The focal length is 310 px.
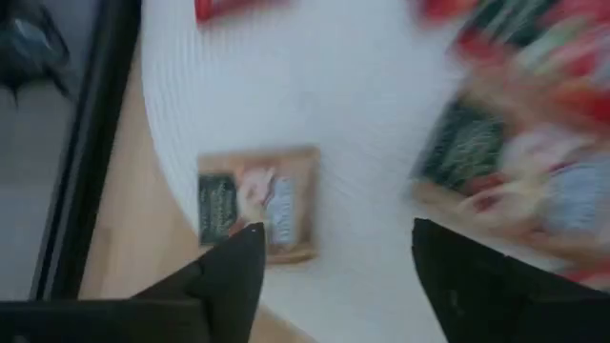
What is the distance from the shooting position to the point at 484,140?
0.429 feet

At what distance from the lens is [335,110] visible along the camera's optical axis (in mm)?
157

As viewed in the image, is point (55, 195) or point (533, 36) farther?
point (55, 195)

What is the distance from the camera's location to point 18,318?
0.115ft

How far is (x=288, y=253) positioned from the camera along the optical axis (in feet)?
0.534

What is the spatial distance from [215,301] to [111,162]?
7.20 inches

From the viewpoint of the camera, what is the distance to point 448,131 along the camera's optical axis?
0.137 metres

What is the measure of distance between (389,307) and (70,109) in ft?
0.732

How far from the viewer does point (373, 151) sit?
0.150 meters

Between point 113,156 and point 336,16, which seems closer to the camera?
point 336,16

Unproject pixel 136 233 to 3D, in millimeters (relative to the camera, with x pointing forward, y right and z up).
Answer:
(196, -109, -38)

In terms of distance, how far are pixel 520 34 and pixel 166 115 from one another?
0.617 feet

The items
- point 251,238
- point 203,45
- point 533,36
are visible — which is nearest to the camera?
point 251,238

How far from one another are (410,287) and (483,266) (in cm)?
8.3

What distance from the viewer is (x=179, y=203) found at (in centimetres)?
18.5

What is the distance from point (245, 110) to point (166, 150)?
58mm

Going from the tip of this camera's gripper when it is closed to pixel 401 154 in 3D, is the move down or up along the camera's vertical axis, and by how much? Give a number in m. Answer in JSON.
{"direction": "up", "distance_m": 0.029}

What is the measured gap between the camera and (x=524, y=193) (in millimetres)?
130

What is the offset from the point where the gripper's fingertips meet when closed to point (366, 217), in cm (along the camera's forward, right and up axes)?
(4.1, 1.9, -0.2)

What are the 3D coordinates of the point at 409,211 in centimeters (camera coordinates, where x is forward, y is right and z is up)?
(14.4, 4.8, -1.7)

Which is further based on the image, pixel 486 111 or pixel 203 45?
pixel 203 45

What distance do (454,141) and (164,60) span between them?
17.2cm

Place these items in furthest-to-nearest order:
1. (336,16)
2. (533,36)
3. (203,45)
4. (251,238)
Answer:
(203,45), (336,16), (533,36), (251,238)

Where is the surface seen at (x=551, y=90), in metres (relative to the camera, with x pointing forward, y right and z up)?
(0.124, 0.099, 0.035)

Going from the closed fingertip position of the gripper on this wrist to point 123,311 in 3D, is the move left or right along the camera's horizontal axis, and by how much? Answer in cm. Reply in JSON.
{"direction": "left", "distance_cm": 3.3}

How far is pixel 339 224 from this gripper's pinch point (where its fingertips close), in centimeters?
4.6

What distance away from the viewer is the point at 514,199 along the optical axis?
5.15 inches
